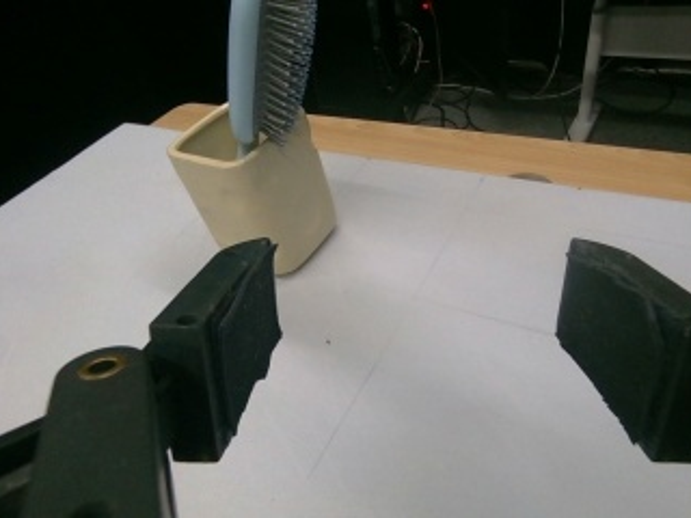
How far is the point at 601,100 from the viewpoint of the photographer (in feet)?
5.507

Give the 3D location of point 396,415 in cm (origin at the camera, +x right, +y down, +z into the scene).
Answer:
(3.0, 9.0, 26.8)

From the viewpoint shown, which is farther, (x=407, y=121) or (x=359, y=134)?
(x=407, y=121)

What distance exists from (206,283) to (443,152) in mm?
435

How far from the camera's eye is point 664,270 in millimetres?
292

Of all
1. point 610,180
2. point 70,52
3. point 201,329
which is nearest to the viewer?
point 201,329

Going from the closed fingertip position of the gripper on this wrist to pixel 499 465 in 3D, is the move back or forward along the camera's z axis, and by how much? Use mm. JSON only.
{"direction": "forward", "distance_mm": 123}

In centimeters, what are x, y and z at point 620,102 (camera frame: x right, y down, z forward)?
(101.4, -57.7, 164.6)

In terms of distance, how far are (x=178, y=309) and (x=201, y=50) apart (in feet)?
5.402

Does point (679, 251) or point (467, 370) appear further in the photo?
point (679, 251)

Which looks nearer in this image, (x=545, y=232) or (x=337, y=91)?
(x=545, y=232)

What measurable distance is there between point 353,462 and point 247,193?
0.582 feet

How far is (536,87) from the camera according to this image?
180.3 cm

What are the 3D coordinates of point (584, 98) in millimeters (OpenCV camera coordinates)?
(791, -534, 1492)

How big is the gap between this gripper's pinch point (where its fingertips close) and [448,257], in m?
0.243

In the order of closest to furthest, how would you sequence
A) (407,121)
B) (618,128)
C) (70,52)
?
(70,52)
(618,128)
(407,121)

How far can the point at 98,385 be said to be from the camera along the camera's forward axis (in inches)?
2.57

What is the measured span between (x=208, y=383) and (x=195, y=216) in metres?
0.416

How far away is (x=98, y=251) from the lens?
18.10 inches

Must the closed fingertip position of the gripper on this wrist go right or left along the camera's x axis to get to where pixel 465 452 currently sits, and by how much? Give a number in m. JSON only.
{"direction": "right", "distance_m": 0.046}

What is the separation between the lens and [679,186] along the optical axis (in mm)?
370

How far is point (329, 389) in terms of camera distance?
0.291 meters

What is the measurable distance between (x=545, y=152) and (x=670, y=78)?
1717mm

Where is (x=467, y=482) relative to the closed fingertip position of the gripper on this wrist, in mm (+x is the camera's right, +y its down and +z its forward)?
(44, 107, 121)

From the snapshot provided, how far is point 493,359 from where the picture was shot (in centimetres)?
27.8

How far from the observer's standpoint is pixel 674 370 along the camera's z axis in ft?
0.218

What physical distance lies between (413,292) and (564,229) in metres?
0.124
